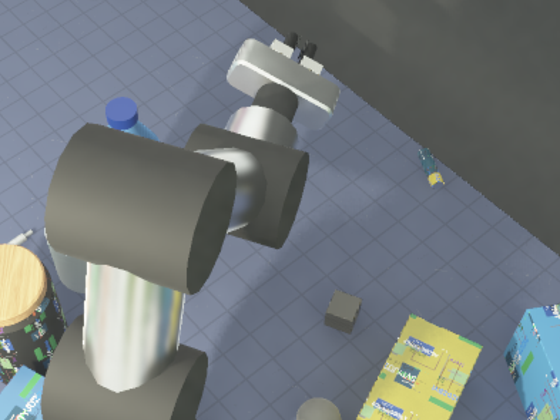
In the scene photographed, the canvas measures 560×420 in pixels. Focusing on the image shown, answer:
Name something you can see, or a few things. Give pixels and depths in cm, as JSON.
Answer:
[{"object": "battery", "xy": [431, 168], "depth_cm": 106.2}, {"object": "cube", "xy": [342, 311], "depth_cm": 93.5}]

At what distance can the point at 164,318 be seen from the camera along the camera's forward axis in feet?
2.08

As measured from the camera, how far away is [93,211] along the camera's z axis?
576mm

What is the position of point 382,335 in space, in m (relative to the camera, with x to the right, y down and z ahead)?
(0.105, 0.130, 0.953)

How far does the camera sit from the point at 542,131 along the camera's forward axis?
1146 mm

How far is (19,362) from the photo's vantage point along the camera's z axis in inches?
33.41

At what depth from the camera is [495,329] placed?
96.2 cm

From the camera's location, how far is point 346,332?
951 millimetres

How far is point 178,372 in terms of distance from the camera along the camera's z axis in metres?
0.67

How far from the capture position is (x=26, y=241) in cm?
100.6
